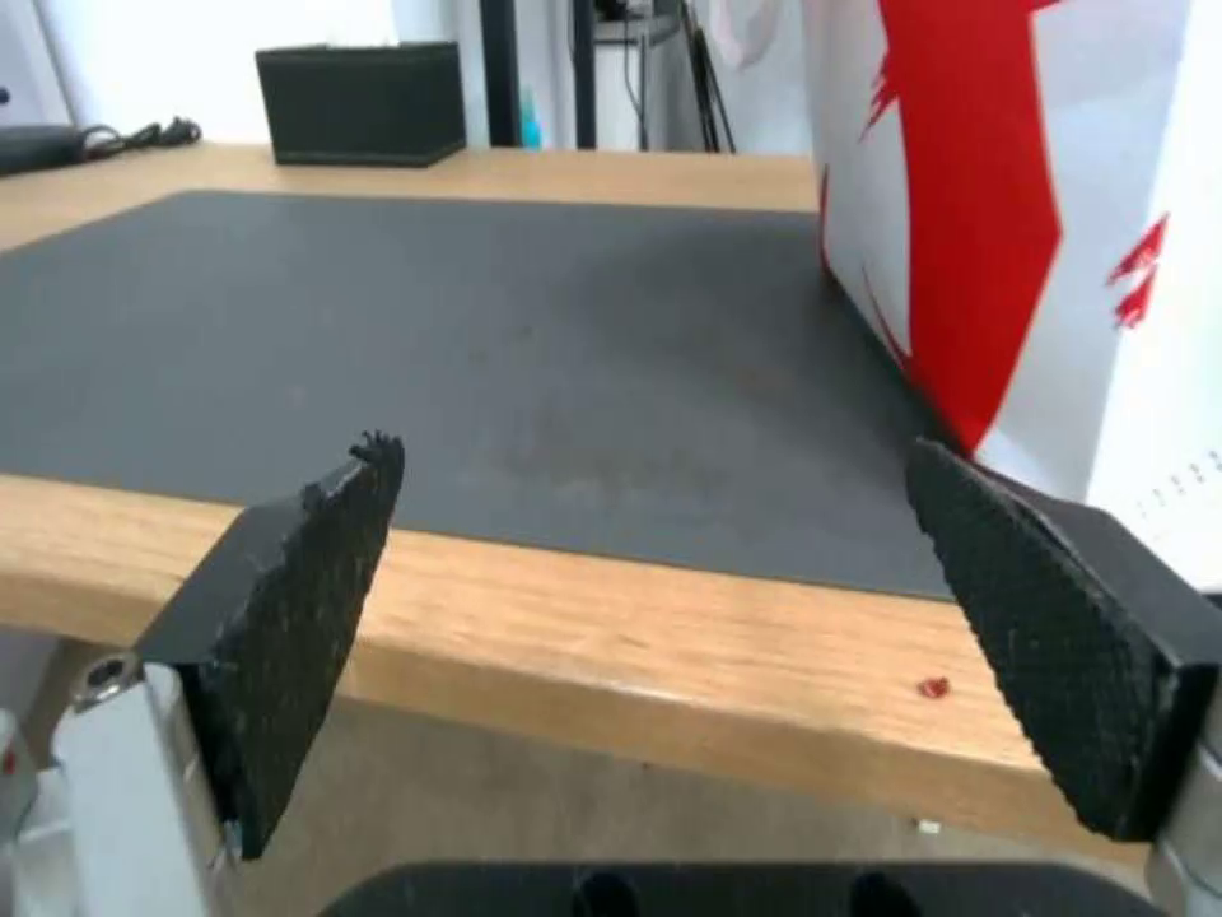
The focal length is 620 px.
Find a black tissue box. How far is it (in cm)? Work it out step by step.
Position in the image: (345, 106)
Endpoints: (266, 109), (462, 103)
Size in pixels = sqrt((462 - 266)^2 + (109 - 103)^2) = 196 px
Physical size: about 22.8 cm
Distance from the camera = focal length * physical size / size in pixels = 620 * 22.8 / 196 = 72.1 cm
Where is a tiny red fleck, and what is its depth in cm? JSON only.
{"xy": [936, 689], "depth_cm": 20.3}
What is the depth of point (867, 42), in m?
0.265
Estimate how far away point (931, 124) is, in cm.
23.6
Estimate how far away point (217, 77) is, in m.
0.844
